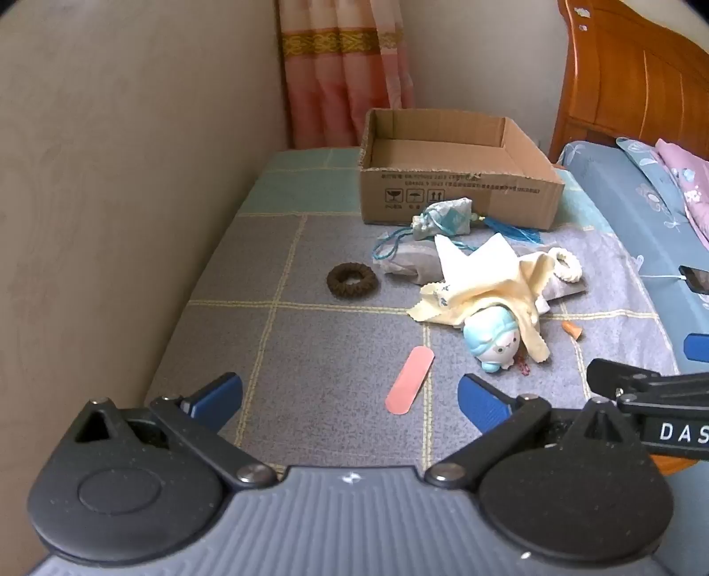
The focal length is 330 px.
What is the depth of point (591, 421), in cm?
6.9
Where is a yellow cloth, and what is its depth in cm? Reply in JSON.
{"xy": [487, 288], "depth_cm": 25.2}
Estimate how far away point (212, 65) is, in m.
0.356
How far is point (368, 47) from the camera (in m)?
0.614
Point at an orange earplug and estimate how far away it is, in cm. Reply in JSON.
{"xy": [571, 330], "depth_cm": 27.0}
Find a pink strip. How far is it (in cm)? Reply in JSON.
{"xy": [410, 386], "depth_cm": 25.8}
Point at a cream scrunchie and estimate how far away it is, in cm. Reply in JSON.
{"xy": [569, 266], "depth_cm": 30.8}
